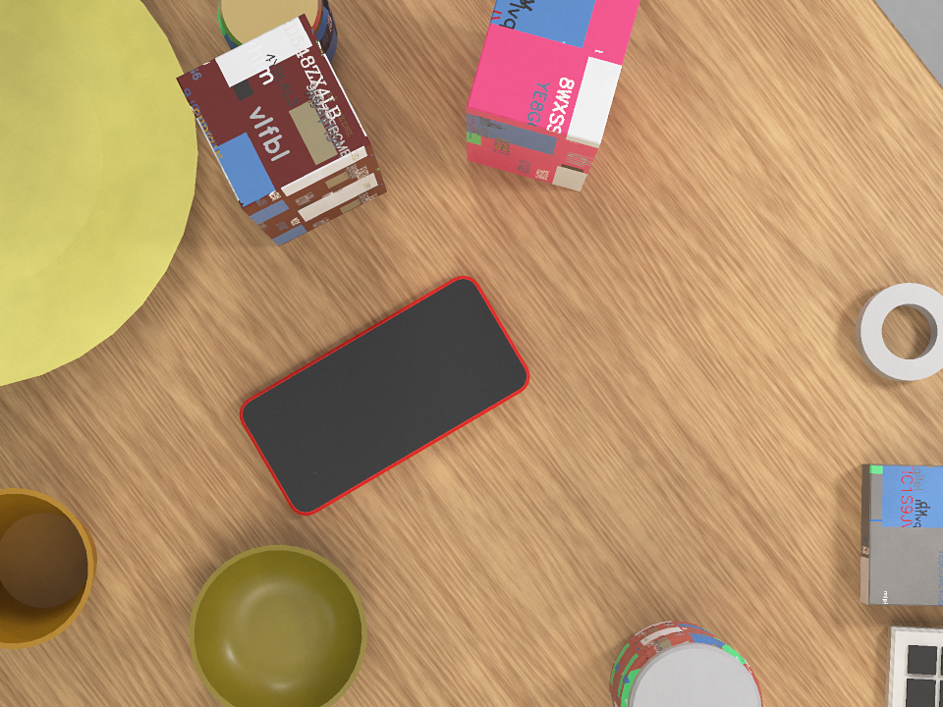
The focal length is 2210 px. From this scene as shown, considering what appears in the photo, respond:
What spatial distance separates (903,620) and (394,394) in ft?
1.051

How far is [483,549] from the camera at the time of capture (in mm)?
1274

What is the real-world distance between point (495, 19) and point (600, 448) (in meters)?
0.299

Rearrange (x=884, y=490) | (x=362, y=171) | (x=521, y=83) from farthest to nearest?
(x=884, y=490)
(x=362, y=171)
(x=521, y=83)

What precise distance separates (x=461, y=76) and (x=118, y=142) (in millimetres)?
202

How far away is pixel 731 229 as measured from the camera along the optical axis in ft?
4.204

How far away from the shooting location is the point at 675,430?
127.7 centimetres

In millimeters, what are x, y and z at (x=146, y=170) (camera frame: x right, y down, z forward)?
(-187, -105, 1270)

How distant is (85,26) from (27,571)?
31.6 centimetres

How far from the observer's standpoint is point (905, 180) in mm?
1283

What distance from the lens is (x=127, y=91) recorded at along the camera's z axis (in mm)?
1274

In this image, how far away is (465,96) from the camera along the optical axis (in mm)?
1285

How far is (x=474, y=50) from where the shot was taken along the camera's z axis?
1286 mm

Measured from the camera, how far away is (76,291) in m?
1.269

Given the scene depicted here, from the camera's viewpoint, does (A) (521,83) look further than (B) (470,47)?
No

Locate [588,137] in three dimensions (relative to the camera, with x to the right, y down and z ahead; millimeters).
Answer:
(57, -105, 1079)
